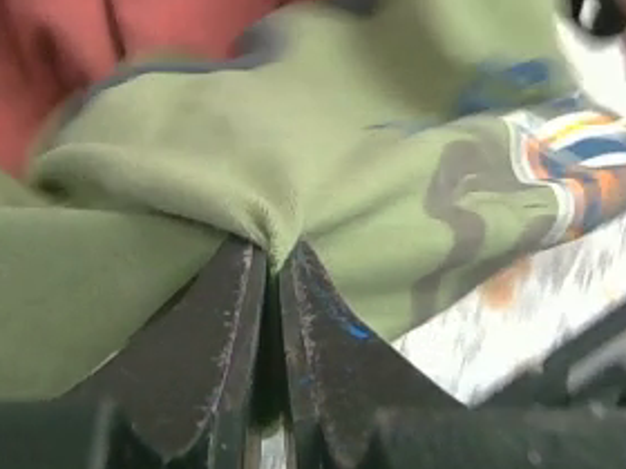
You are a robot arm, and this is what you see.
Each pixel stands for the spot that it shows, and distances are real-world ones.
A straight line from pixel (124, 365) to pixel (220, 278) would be 32 millimetres long.
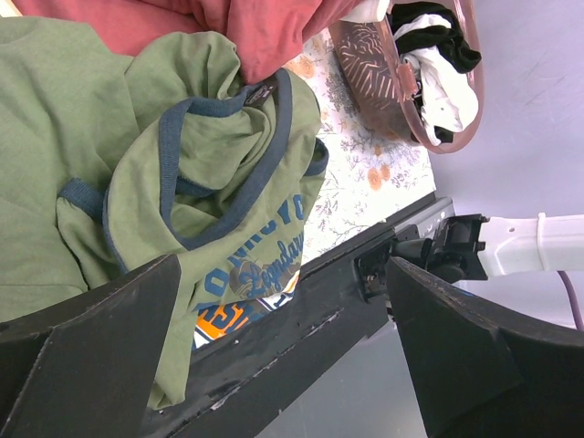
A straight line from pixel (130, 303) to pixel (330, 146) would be 431 millimetres long.
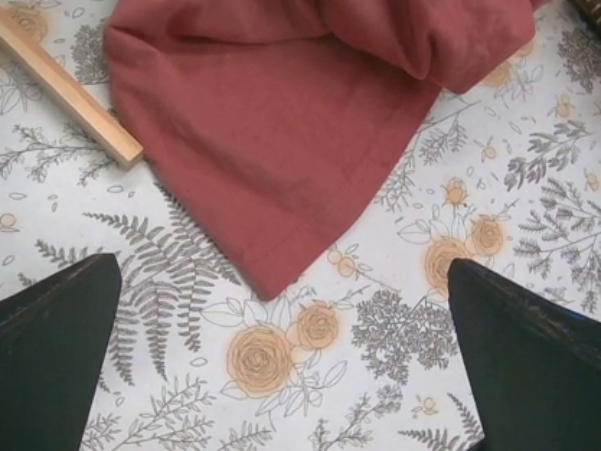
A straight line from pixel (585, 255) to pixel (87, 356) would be 410 millimetres long.
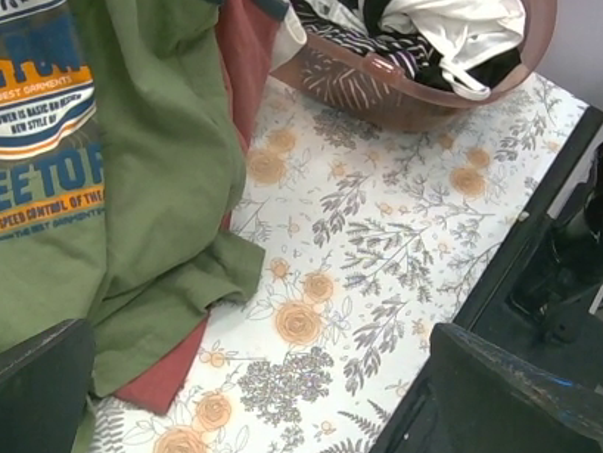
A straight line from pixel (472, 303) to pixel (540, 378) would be 465 millimetres long.
